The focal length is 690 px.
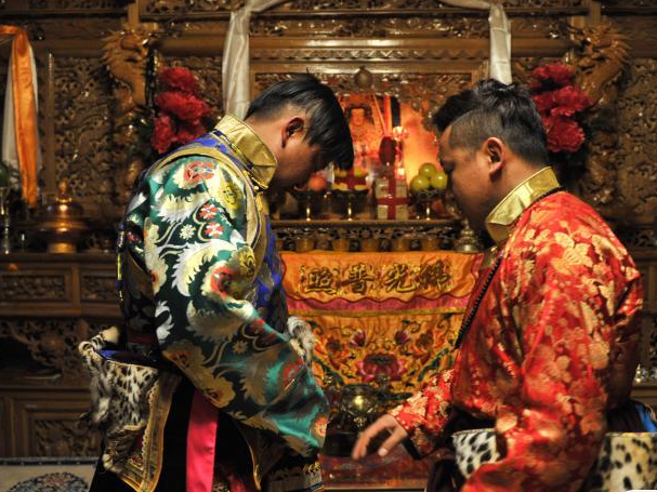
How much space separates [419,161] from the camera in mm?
4758

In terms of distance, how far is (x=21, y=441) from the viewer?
410 centimetres

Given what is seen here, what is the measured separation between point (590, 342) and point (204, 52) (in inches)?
152

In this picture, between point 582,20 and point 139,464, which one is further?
point 582,20

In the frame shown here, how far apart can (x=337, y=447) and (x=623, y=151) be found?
294 centimetres

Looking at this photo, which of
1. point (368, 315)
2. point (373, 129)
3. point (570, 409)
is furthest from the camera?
point (373, 129)

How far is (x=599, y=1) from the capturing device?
4428 millimetres

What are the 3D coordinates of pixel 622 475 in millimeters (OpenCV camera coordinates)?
(521, 406, 1216)

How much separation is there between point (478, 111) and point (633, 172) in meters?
3.67

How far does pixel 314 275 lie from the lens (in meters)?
4.07

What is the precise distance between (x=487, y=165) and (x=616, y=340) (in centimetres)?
42

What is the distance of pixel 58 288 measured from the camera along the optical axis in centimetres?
415

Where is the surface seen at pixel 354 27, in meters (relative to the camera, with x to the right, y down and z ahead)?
(0.17, -1.44, 4.54)

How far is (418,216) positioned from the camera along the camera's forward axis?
4597 mm

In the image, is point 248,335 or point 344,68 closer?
point 248,335

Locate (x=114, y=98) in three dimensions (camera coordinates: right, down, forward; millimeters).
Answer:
(-1400, -963, 4553)

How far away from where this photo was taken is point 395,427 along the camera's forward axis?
1637 millimetres

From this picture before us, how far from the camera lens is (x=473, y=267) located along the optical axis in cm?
408

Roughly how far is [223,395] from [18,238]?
3.85m

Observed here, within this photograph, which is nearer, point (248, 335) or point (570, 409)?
point (570, 409)

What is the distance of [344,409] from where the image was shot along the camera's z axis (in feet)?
10.4

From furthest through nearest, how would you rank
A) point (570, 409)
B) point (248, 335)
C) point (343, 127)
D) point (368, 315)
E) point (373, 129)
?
1. point (373, 129)
2. point (368, 315)
3. point (343, 127)
4. point (248, 335)
5. point (570, 409)

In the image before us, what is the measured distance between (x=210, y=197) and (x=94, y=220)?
336cm
